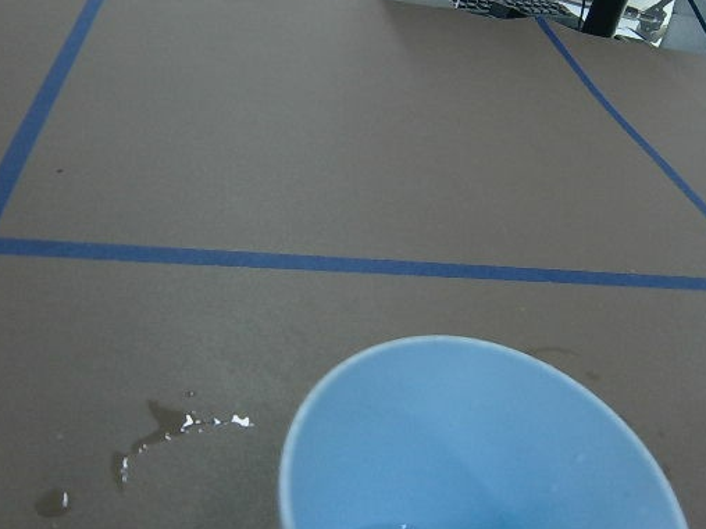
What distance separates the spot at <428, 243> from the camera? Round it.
13 inches.
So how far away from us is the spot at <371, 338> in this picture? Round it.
Maybe 10 inches.
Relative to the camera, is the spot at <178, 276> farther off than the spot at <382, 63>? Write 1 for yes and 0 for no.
0
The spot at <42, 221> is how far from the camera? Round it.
I'd estimate 11 inches.
